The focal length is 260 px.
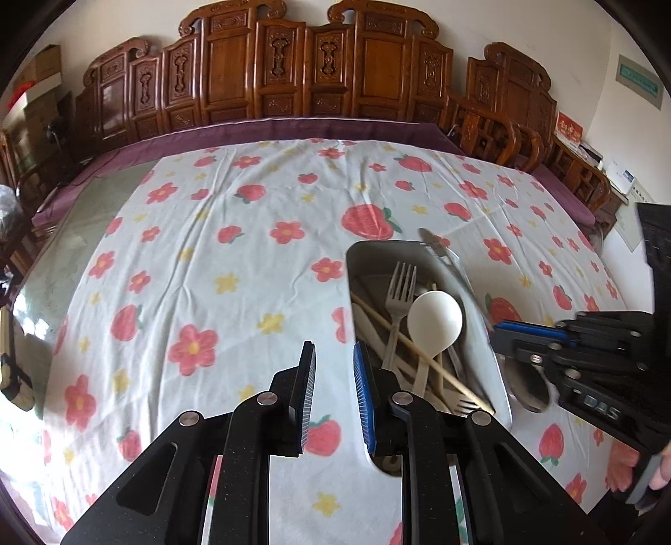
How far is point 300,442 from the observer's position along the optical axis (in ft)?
0.23

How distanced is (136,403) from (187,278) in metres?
0.16

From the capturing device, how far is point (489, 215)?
15.90 inches

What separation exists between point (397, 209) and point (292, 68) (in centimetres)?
99.6

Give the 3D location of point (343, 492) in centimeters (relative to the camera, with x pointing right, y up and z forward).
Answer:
(0.7, -16.8, 16.0)

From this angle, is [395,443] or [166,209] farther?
[166,209]

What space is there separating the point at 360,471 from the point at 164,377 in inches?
7.93

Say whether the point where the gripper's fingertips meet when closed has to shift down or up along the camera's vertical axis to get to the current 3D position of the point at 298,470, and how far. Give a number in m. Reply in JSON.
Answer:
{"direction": "down", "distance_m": 0.116}

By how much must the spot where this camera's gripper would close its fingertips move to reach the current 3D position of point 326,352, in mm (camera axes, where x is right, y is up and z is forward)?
(-8, -28, 106)

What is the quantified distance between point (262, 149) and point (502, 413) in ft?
1.94

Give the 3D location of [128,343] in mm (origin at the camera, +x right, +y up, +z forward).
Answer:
(-231, -65, 216)

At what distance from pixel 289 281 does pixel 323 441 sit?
0.556 feet

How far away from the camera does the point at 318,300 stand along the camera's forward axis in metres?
0.27

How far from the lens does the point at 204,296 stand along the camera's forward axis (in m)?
0.26

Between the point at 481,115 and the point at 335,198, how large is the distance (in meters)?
0.83

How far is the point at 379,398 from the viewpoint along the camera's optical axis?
0.265ft

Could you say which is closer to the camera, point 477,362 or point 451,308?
point 477,362

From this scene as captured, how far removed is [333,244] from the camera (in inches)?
12.70

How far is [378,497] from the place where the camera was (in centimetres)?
15.7

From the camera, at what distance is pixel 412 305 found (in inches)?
9.56

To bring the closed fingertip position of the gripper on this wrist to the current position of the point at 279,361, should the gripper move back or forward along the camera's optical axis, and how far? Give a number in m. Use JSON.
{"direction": "forward", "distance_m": 0.097}

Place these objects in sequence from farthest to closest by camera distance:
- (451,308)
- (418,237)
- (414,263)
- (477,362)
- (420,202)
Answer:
(420,202), (418,237), (414,263), (451,308), (477,362)

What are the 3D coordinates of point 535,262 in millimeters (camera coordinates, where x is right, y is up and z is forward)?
(343, 39, 342)

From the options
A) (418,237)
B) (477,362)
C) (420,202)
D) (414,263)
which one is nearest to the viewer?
(477,362)

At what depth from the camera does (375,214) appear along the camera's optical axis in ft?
1.20

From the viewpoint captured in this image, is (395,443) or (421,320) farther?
(421,320)

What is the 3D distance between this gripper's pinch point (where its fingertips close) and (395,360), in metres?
0.11
